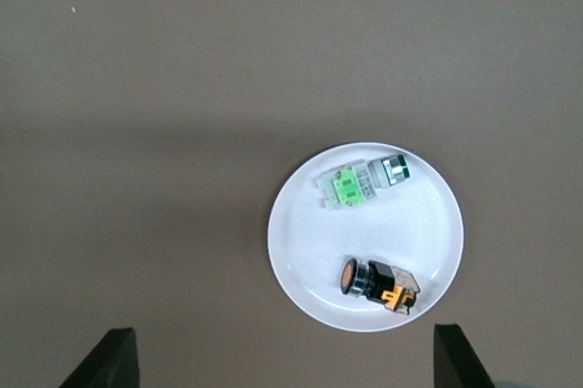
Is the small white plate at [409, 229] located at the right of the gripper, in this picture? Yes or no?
Yes
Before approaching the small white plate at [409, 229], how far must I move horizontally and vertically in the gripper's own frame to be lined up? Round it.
10cm right / 5cm down
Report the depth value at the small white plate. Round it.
Approximately 49cm
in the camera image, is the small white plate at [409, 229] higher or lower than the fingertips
Higher
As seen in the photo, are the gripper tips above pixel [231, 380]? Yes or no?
Yes
